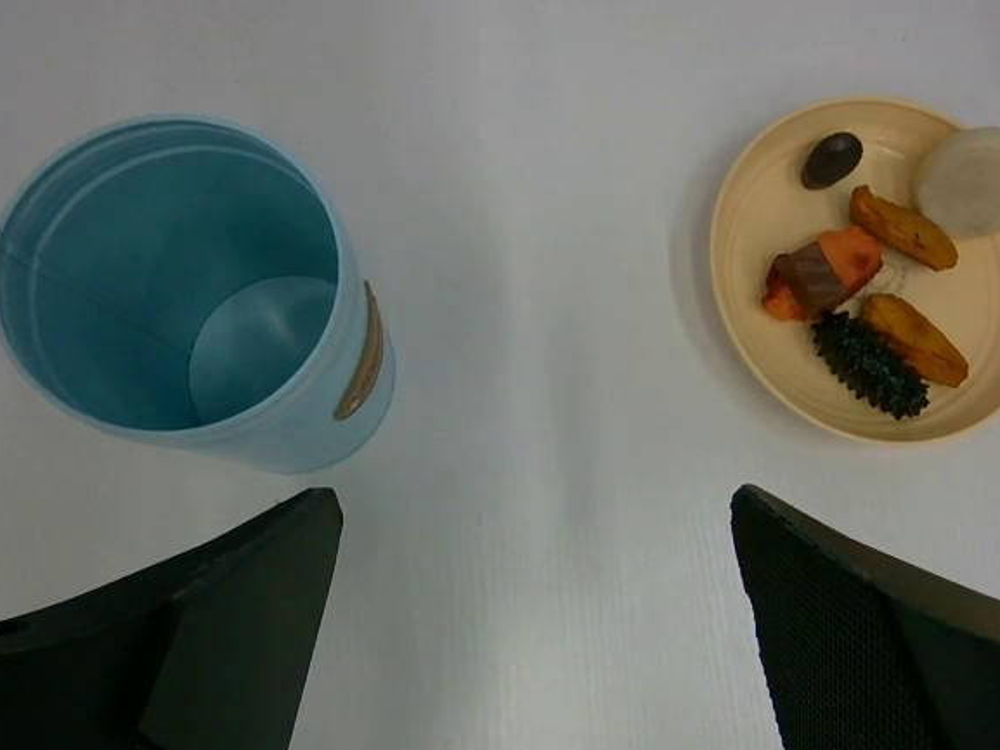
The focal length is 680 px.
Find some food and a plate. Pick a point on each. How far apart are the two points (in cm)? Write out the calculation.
Food: pixel (900, 226), depth: about 36.8 cm
Plate: pixel (992, 303), depth: about 38.7 cm
Offset in the image plane: about 7.6 cm
Depth offset = 38.7 - 36.8 = 1.9 cm
Straight-line distance = sqrt(offset in the image plane^2 + depth offset^2) = sqrt(7.6^2 + 1.9^2) = 7.8 cm
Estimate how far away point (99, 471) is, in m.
0.340
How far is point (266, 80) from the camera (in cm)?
37.8
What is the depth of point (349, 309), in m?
0.216
